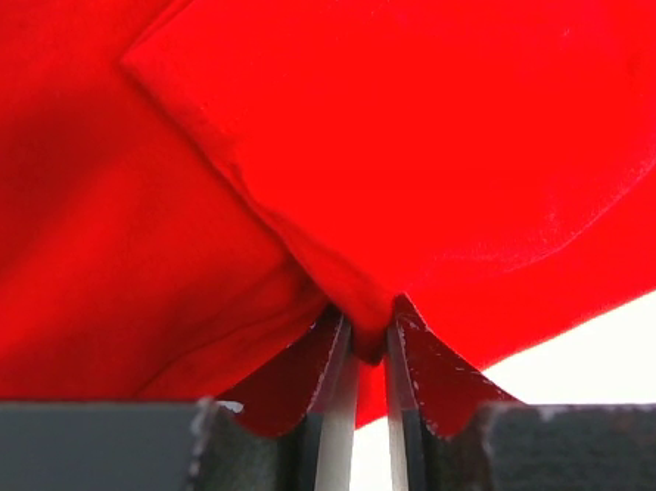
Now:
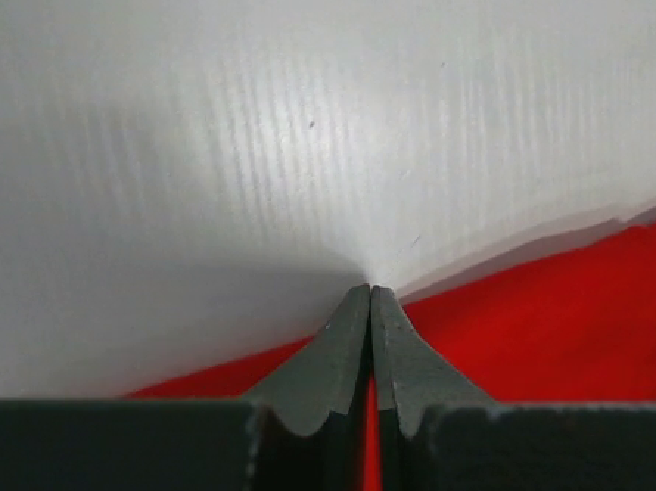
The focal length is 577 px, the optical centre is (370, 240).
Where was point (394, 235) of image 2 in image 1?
out of view
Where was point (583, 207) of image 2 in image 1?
out of view
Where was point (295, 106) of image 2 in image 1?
out of view
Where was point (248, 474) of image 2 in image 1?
on the gripper
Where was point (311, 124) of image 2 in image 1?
out of view
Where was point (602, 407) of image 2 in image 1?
on the gripper
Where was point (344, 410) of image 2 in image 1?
on the gripper
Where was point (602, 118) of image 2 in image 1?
out of view
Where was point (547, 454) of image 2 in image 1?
on the gripper
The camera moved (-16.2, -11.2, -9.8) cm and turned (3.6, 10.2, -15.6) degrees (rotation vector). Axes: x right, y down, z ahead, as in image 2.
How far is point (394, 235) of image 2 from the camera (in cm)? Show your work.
Same point in image 1: out of view, so can't triangulate
Estimated depth ≈ 14.8 cm
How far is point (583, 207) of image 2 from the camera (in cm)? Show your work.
Same point in image 1: out of view, so can't triangulate
Estimated depth ≈ 17.8 cm
